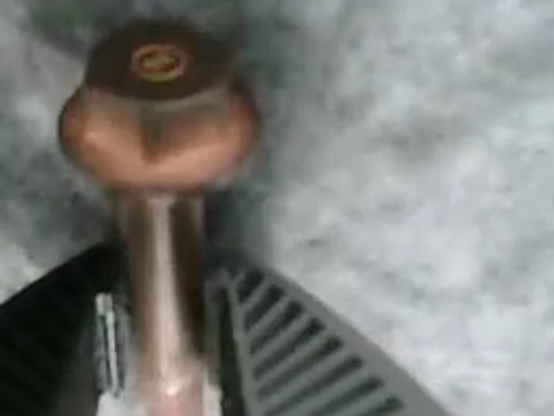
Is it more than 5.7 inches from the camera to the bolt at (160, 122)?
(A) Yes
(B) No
(B)

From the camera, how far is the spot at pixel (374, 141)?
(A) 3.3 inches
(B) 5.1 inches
(B)

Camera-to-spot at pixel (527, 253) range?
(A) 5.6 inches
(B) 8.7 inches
(A)

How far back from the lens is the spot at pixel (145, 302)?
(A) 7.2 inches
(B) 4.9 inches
(B)

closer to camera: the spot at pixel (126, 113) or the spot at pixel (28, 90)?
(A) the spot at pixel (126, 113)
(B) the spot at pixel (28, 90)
(A)

